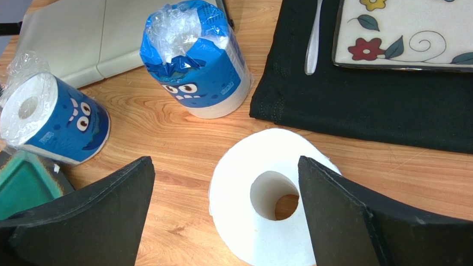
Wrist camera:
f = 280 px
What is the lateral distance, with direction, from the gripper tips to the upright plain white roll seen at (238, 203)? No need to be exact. Right: 1 centimetre
